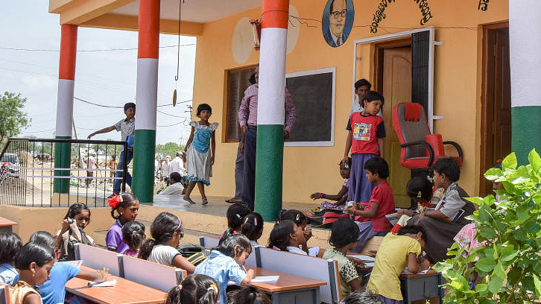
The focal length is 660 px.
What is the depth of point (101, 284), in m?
4.648
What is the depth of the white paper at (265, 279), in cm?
457.4
